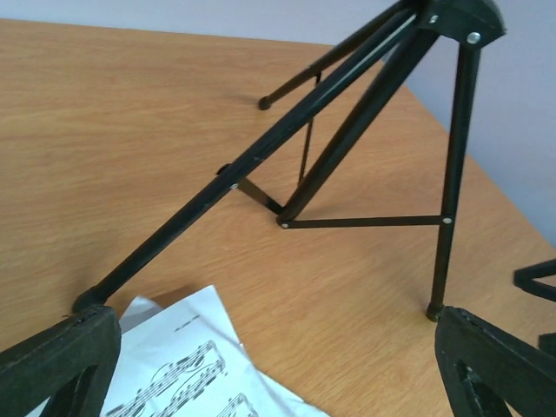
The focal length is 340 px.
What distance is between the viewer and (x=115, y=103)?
0.397 m

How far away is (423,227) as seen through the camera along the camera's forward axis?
48.7cm

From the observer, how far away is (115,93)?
1.333ft

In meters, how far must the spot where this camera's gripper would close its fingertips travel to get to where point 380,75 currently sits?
0.200

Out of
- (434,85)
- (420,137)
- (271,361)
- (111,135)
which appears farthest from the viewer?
(434,85)

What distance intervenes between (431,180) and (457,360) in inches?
21.18

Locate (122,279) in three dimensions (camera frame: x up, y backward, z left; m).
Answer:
(-0.053, -0.243, 0.109)

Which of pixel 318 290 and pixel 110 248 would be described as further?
pixel 318 290

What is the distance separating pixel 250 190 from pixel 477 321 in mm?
209

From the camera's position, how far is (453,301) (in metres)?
0.424

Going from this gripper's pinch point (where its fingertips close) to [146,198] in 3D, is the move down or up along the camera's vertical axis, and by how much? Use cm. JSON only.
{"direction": "up", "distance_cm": 4.1}

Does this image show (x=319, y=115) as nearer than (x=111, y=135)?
No

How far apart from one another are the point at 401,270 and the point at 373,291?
0.060m

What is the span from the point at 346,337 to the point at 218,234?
0.538 feet

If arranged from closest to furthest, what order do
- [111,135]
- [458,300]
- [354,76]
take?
[354,76]
[111,135]
[458,300]

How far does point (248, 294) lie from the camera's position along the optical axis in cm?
32.4

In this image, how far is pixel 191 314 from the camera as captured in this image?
10.54 inches

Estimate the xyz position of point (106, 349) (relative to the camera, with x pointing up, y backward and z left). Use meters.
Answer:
(-0.038, -0.089, 0.044)

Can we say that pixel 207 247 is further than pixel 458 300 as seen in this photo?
No

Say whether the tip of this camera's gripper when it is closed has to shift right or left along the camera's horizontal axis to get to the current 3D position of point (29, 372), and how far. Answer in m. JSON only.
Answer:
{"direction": "left", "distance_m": 0.047}

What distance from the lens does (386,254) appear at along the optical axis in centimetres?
42.5

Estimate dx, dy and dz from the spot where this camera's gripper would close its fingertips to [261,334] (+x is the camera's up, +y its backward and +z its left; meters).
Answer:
(-0.082, -0.211, 0.013)

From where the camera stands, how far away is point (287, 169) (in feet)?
1.462

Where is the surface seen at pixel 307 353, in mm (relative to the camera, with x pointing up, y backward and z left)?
(-136, -312, -29)

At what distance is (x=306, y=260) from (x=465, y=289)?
0.234 metres

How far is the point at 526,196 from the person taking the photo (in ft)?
2.112

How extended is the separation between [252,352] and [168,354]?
0.262 feet
